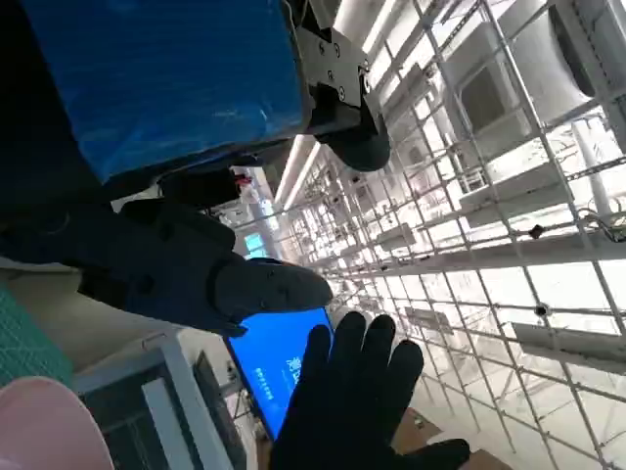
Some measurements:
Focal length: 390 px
Prompt: Tell which is farther away: the spot at pixel (341, 244) or the spot at pixel (136, 394). Return JSON.
Response: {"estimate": "spot at pixel (341, 244)"}

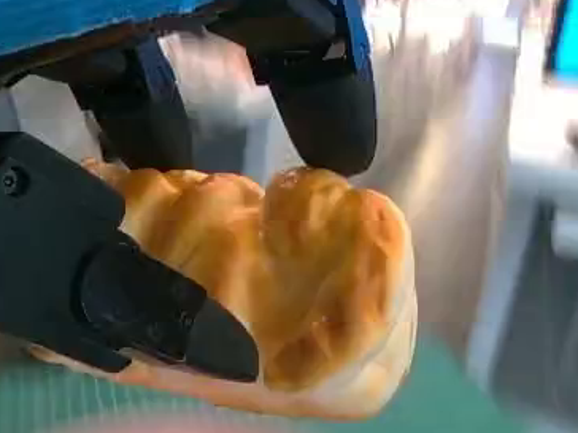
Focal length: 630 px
Prompt: Tell which is farther away: the spot at pixel (567, 2) or the spot at pixel (118, 410). Return JSON.
Response: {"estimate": "spot at pixel (567, 2)"}

